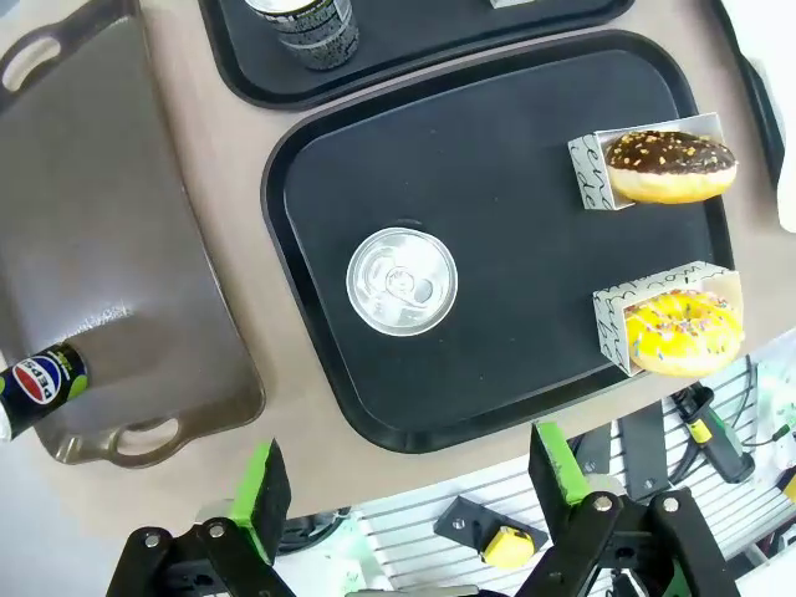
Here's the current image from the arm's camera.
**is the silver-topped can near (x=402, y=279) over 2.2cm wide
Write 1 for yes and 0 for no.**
1

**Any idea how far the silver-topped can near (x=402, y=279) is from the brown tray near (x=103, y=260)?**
about 28.0cm

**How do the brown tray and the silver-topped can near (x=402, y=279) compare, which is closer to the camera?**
the silver-topped can

